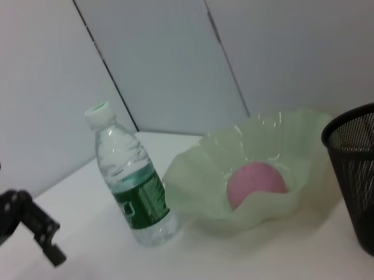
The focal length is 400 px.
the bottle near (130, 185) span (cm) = 18
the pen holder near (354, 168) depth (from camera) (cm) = 29
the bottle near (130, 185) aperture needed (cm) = 6
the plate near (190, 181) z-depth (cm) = 51
